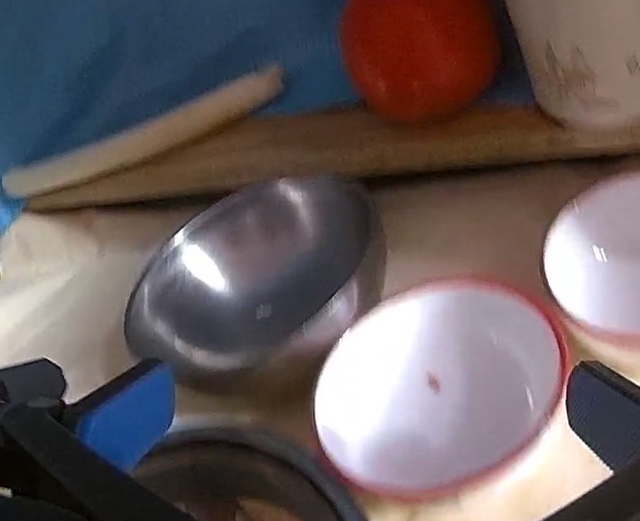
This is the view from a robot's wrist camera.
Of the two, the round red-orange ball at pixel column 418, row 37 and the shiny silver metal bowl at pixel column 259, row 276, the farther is the shiny silver metal bowl.
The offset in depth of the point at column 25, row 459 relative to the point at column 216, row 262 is -223 millimetres.
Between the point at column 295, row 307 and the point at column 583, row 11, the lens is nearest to the point at column 583, row 11.
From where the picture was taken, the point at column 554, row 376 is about 178 millimetres away.
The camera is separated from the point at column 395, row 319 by 228 millimetres.
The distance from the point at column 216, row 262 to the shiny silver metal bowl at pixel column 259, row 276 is 25 millimetres.
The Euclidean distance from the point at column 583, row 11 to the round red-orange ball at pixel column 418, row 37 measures 70 millimetres.
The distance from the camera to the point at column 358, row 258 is 246 millimetres.
